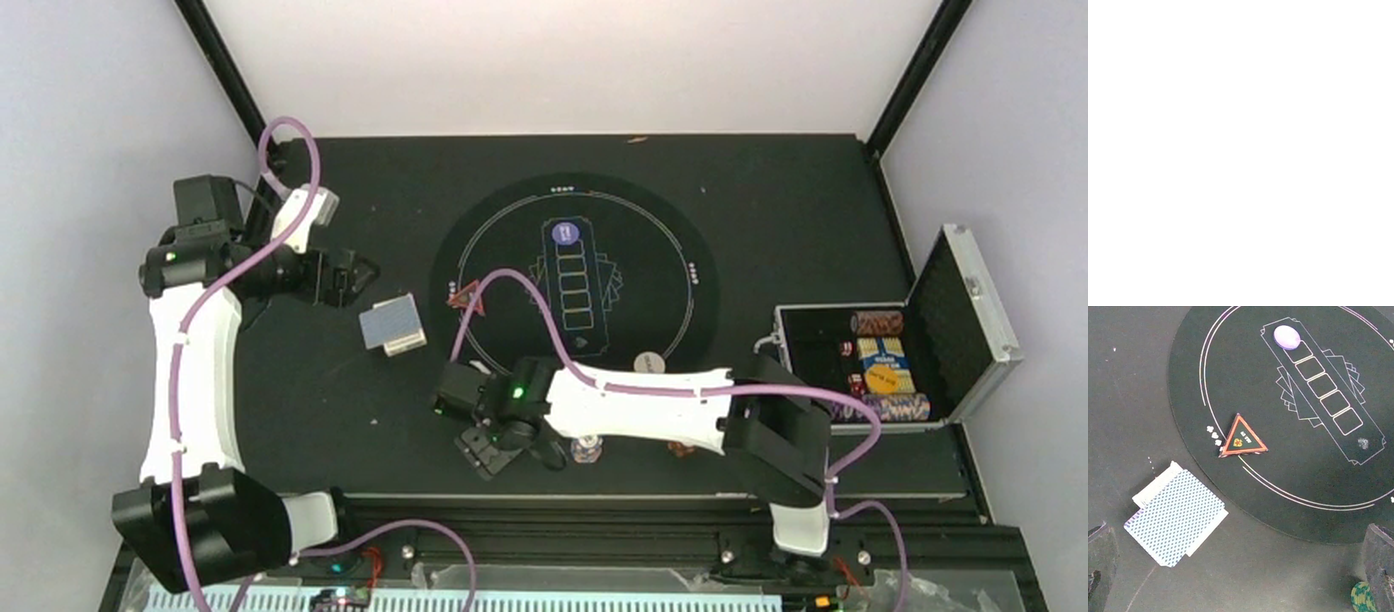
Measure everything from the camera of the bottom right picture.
Estimate how much forward motion is left before the fingertips draw level with the red triangle located at 1242,436. Give it in centimeters.
26.4 cm.
Relative to my fingertips, how far to the side is the purple disc located at 1286,337 in centimeters?
7.3 cm right.
What forward advance puts the fingertips level with the purple disc located at 1286,337 in centimeters?
41.3 cm.
